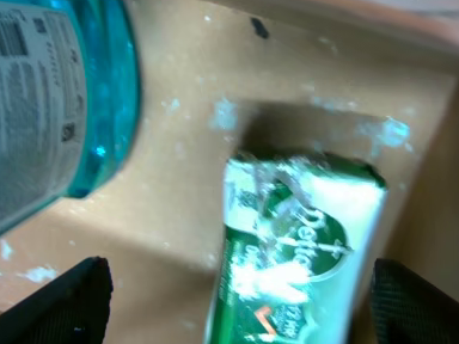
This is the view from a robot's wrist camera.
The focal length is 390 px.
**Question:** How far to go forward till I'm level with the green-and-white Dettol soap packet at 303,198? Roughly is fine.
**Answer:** 4 centimeters

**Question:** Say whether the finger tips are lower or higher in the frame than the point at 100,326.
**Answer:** Higher

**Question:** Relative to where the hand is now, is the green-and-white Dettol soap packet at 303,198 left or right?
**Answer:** Right

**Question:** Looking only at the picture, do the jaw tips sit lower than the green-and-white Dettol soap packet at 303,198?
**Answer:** Yes

